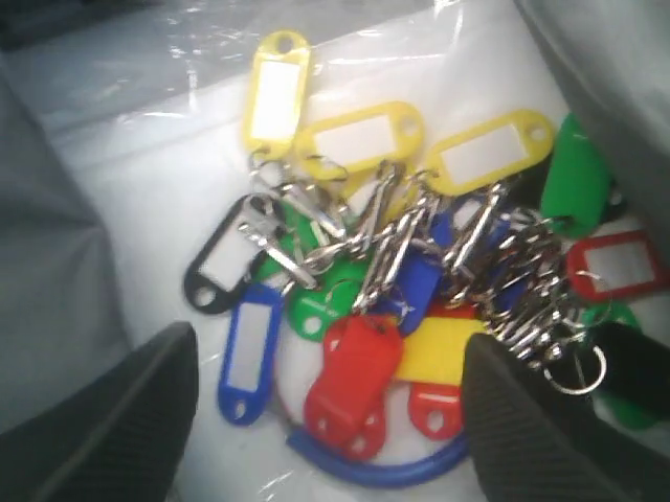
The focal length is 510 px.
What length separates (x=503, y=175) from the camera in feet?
0.59

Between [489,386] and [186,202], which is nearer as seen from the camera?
[489,386]

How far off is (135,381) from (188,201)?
0.11m

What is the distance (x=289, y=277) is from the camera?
0.18 metres

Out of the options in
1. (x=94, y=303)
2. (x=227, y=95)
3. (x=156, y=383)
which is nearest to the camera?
(x=156, y=383)

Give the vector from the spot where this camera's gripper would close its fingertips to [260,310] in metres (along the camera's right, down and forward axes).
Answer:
(-0.025, -0.004, 0.057)

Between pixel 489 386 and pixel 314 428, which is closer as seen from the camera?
pixel 489 386

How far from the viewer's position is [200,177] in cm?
19.5

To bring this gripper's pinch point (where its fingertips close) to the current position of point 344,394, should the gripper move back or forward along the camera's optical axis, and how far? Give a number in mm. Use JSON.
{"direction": "forward", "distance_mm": 47}

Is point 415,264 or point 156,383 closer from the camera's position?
point 156,383

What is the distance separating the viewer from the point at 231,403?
6.82 inches

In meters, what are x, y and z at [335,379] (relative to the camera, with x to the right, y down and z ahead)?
(0.001, 0.049, 0.169)

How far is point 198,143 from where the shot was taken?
0.20 m

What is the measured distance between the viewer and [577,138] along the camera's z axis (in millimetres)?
180

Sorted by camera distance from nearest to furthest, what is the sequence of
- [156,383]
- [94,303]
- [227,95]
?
1. [156,383]
2. [94,303]
3. [227,95]

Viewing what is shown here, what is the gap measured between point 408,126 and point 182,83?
8.9 cm

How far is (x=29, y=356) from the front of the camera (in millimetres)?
147

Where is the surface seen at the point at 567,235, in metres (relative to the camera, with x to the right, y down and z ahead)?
(0.081, 0.002, 0.180)

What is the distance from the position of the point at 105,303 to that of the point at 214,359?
0.04 metres

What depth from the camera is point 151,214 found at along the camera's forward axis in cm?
19.2

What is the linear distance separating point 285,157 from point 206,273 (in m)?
0.05

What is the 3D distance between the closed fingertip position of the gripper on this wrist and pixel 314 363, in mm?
63

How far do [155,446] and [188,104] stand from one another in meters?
0.14

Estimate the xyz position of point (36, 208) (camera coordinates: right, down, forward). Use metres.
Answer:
(-0.089, -0.006, 0.156)

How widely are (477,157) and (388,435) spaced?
0.10 metres

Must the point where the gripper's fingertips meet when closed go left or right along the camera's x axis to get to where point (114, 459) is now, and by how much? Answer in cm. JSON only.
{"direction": "left", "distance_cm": 3.1}

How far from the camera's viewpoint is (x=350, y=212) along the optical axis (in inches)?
7.38
